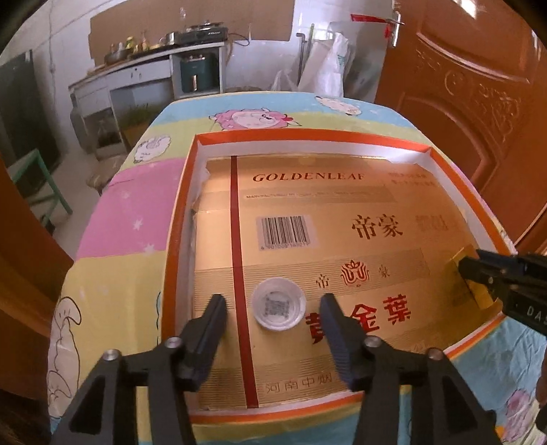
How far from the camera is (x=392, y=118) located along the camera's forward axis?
1.319 ft

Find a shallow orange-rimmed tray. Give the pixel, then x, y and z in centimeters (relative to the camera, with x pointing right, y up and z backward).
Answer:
[179,220], at (-6.2, 0.2, -13.8)

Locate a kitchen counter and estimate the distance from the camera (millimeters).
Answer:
(150, 71), 1038 millimeters

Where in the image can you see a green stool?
(51, 183)

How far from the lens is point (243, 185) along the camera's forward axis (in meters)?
0.194

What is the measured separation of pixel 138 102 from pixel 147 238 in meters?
1.888

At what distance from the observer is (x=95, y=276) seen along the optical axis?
0.126 m

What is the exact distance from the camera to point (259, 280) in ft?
0.440

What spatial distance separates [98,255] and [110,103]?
1.693m

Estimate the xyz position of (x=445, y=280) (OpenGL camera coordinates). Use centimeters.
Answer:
(14.4, -4.5, -14.0)

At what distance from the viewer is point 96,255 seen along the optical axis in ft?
0.456

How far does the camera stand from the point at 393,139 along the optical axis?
0.756 feet

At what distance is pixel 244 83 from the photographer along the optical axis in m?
1.612

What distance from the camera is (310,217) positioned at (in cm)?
16.9

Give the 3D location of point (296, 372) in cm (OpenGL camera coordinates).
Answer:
(1.2, -8.1, -10.1)

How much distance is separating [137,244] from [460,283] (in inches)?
10.77

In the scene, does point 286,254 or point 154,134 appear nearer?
point 286,254

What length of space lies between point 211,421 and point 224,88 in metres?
1.712

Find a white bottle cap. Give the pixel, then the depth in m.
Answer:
(279,308), 0.119 m

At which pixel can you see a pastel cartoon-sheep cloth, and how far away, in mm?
(132,213), 171 mm

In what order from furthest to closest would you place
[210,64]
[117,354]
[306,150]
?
1. [210,64]
2. [306,150]
3. [117,354]

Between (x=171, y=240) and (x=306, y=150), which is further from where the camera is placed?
(x=306, y=150)
